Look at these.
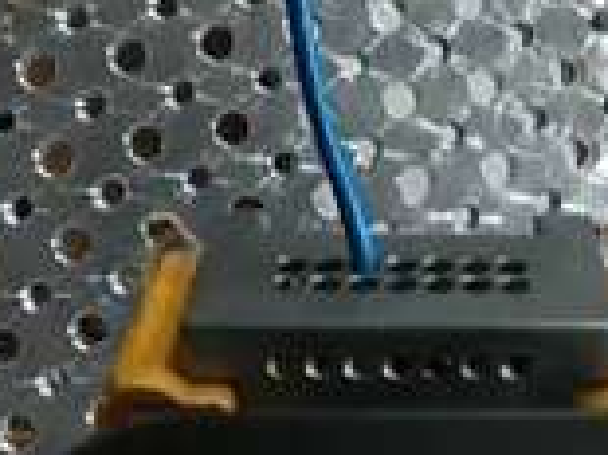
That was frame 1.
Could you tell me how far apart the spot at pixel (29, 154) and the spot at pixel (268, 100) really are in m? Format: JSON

{"result_m": 0.055}

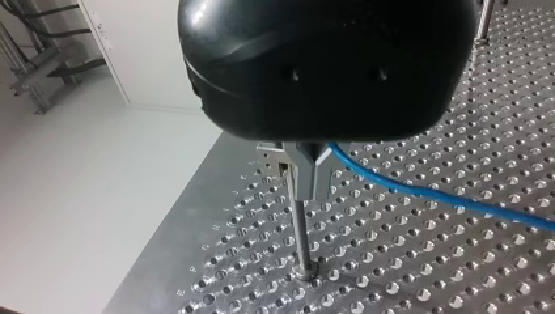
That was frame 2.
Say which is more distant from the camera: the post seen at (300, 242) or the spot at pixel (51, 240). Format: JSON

{"result": "spot at pixel (51, 240)"}

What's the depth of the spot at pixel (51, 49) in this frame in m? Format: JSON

{"result_m": 1.897}

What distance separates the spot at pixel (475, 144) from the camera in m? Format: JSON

{"result_m": 0.362}

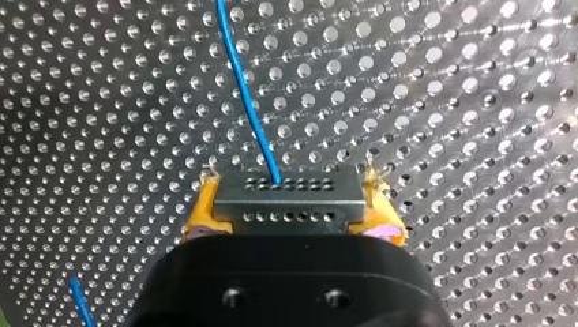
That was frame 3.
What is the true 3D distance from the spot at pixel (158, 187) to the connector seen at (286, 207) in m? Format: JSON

{"result_m": 0.244}

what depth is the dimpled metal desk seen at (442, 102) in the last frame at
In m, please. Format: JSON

{"result_m": 0.255}

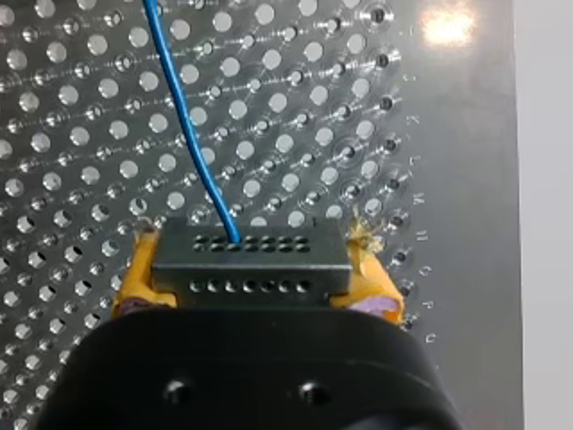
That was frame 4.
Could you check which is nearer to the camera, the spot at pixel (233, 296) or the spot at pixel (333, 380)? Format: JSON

{"result": "spot at pixel (333, 380)"}

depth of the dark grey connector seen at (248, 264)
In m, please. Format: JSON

{"result_m": 0.118}

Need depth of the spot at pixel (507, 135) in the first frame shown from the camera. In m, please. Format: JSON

{"result_m": 0.276}

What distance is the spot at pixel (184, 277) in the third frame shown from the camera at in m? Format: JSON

{"result_m": 0.080}

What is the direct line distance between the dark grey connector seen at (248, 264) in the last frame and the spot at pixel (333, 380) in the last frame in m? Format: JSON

{"result_m": 0.044}

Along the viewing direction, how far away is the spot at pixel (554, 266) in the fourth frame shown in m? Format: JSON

{"result_m": 0.307}

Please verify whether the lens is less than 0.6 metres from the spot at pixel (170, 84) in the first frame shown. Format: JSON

{"result": true}

